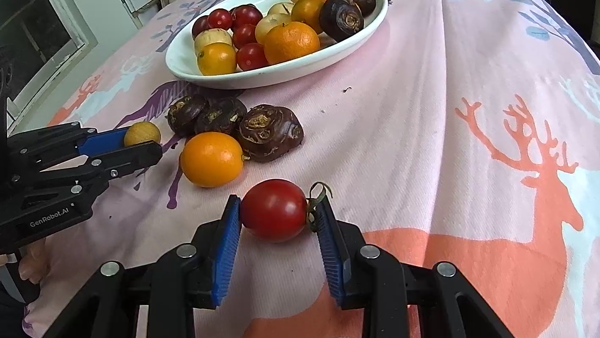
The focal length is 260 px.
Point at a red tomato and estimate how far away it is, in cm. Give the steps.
Location: (274, 208)
Edges: (240, 210), (306, 210)
Size in pixels = 306 − 240 = 66 px
Real size ≈ 2.9 cm
Distance from the camera = focal length × real size / size in pixels = 260 × 2.9 / 66 = 11.4 cm
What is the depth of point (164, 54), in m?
0.380
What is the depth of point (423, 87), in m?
0.170
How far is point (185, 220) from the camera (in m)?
0.158
